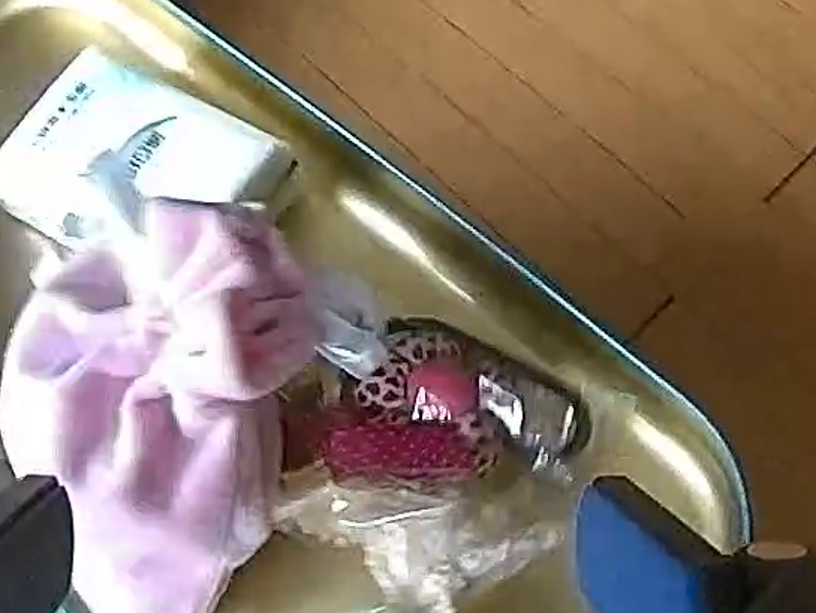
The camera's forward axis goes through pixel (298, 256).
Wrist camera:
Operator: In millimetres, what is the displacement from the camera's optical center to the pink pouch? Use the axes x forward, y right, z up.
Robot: (210, -33, -24)
